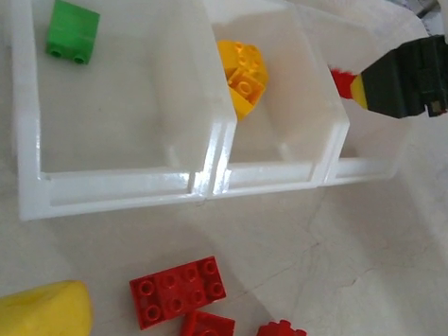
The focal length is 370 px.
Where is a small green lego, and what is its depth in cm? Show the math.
Pixel: (73, 26)
Endpoints: (66, 58), (78, 6)
Size in the image = sqrt((78 - 66)^2 + (58 - 6)^2) = 53 px
Physical size ≈ 4.1 cm
Depth = focal length * physical size / size in the image = 370 * 4.1 / 53 = 28.6 cm
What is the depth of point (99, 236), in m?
0.257
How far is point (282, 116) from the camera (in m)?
0.387
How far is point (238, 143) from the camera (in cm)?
35.9
